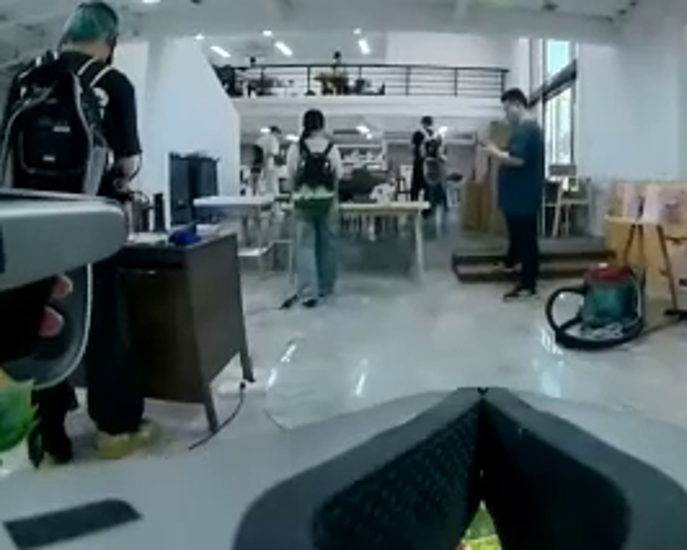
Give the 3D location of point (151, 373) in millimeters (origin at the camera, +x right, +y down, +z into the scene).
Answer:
(-802, 412, 1682)

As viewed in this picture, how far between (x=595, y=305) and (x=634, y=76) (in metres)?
2.776

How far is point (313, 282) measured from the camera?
3.367 m

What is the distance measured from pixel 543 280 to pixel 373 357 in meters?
2.152

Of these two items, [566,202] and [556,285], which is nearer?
[556,285]

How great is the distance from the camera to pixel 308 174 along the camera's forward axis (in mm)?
3075

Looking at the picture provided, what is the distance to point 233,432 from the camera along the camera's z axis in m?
1.708

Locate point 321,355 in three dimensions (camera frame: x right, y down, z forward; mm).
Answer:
(-135, 468, 2408)

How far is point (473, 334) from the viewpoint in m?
2.448

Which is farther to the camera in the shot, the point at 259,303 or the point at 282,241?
the point at 282,241

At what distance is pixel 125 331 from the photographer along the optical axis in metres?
1.625

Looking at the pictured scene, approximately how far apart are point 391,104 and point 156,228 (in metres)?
4.134

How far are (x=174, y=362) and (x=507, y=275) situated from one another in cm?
292.5

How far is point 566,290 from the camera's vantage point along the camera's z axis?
232.2 centimetres

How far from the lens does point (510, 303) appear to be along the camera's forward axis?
2.921m

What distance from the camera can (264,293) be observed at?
3672 mm

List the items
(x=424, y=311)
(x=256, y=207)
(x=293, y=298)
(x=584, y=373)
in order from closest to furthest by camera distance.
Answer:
(x=584, y=373), (x=424, y=311), (x=293, y=298), (x=256, y=207)

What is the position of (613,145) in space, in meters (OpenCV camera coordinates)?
(3.025, -1.427, 3.552)

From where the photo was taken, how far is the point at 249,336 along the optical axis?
8.959 ft

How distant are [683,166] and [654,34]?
138.7 cm

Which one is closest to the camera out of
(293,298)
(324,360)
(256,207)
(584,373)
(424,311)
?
(584,373)

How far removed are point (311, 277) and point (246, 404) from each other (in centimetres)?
155.9

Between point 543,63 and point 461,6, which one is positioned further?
point 543,63
